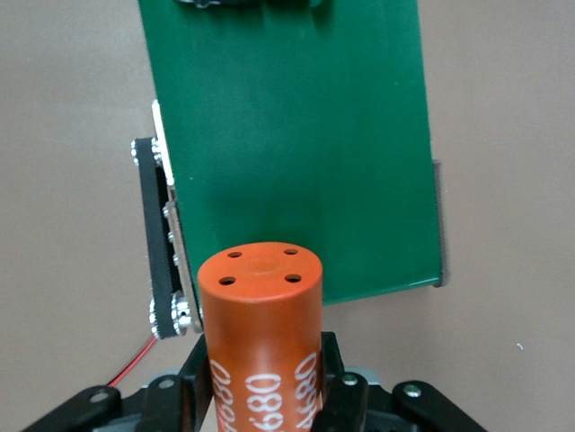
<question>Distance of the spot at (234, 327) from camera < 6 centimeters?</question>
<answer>No.</answer>
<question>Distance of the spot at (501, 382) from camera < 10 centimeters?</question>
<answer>No.</answer>
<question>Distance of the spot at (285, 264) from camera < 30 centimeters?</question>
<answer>Yes.</answer>
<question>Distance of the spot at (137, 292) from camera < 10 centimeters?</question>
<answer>No.</answer>
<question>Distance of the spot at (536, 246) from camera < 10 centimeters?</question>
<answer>No.</answer>
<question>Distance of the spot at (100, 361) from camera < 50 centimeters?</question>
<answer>Yes.</answer>
